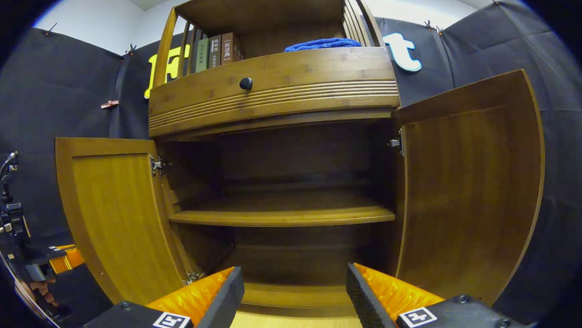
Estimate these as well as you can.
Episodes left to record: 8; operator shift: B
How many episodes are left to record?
8 episodes
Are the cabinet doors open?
Yes, both are open.
How far does the wooden shoe cabinet at (276,85) lie from the point of view of this shot in centimetres? Round it.
About 39 centimeters
Looking at this photo, what's the depth of the black knob at (246,83) in centimetres? Round it.
About 38 centimeters
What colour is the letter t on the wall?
The letter t is light blue and white.
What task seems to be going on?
Opening or closing a cabinet
